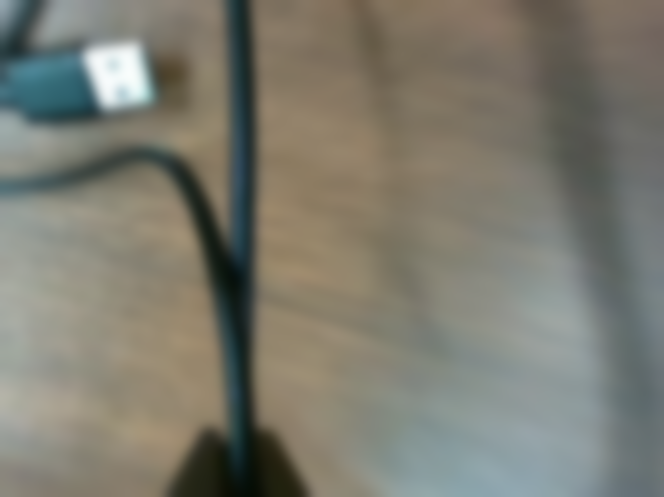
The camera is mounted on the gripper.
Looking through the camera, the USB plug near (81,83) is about 10.5 centimeters away.
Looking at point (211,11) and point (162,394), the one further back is point (162,394).
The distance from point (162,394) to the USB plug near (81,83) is 7.5 centimeters.
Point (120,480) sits 13.9 centimeters from the camera.
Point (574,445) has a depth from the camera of 14.6 centimeters.
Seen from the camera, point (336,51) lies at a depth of 11.6 centimeters.
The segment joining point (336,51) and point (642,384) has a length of 10.4 centimeters.
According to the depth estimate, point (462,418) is 14.2 centimeters from the camera.
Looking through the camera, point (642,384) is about 14.3 centimeters away.
